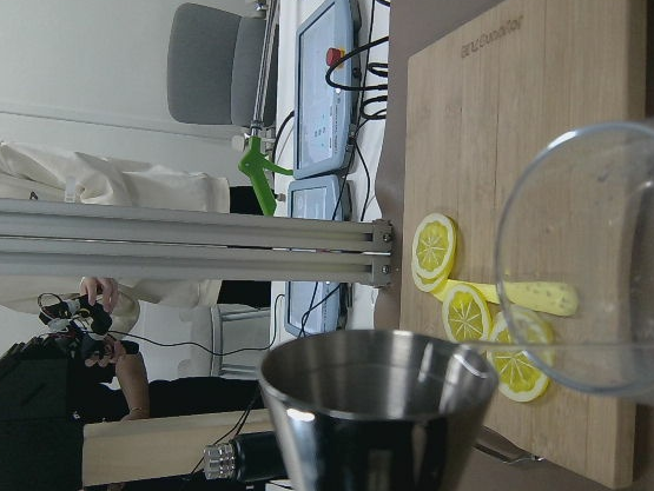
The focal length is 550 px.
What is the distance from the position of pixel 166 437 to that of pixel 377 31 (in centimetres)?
85.1

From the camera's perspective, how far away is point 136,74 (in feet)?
7.77

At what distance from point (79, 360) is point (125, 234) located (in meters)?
0.74

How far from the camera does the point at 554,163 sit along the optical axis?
0.14 meters

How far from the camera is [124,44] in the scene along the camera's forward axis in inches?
92.41

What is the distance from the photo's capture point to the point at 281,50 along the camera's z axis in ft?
4.12

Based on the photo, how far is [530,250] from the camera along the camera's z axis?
0.16 metres

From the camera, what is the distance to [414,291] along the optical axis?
51.4 cm

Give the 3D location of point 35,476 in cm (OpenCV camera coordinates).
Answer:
(-53.4, 42.4, 98.7)

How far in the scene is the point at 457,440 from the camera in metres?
0.17

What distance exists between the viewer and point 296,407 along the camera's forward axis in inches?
6.49

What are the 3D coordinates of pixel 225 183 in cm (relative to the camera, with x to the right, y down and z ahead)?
(-28.5, -17.6, 154.5)

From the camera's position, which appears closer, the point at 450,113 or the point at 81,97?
the point at 450,113

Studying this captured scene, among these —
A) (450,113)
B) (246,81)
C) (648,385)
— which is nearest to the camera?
(648,385)

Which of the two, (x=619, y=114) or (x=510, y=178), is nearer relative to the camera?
(x=619, y=114)

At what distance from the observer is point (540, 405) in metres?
0.37

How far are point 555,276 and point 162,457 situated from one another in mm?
1089

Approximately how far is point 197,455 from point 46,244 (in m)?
0.79

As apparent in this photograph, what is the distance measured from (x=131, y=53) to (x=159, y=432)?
71.65 inches

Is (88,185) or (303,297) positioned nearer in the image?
(303,297)

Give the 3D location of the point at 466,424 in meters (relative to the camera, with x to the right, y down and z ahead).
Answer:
(0.043, 0.055, 0.167)

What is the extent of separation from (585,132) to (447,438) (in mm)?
94

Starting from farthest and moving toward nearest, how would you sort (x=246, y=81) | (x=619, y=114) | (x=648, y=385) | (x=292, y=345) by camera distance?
(x=246, y=81) → (x=619, y=114) → (x=292, y=345) → (x=648, y=385)
